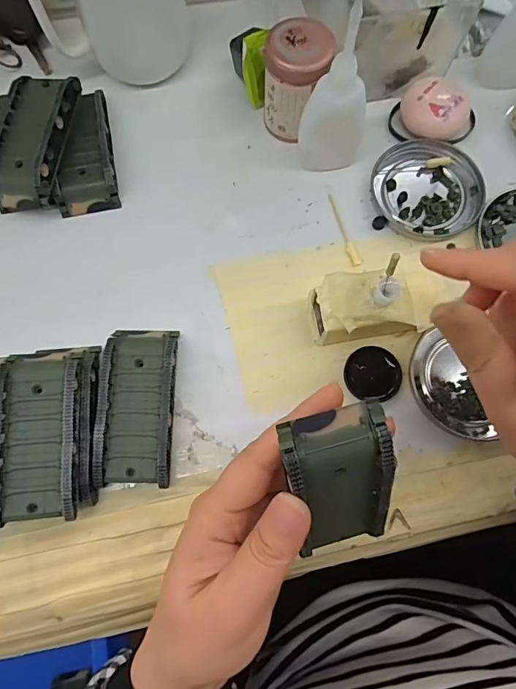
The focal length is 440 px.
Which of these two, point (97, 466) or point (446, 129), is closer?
point (97, 466)

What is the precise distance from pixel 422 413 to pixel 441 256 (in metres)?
0.13

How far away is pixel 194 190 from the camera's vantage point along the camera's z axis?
326 mm

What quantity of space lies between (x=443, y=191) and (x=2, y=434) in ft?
1.09

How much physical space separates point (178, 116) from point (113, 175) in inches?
2.90

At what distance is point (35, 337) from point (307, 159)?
23.0cm

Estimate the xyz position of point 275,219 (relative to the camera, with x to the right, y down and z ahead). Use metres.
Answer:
(0.013, -0.090, 0.321)

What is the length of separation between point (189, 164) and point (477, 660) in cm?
35.8

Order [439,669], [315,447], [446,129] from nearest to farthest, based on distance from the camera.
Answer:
[315,447] → [439,669] → [446,129]

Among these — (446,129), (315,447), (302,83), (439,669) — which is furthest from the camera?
(446,129)

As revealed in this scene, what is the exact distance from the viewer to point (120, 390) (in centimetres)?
27.6

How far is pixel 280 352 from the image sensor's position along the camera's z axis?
296mm

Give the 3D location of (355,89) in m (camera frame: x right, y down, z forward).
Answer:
(0.061, -0.158, 0.276)

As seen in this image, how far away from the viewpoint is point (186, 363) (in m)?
0.29

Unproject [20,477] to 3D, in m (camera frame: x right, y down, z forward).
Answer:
(-0.133, 0.075, 0.249)

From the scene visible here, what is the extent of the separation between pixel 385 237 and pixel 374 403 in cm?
17.5

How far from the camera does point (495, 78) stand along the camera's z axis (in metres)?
0.34

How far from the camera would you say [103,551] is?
256 mm

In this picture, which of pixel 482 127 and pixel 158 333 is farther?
pixel 482 127

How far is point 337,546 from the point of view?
262 mm

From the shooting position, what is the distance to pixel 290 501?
174 mm

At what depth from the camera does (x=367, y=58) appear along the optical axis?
328 mm

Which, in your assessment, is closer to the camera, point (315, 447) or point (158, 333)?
point (315, 447)
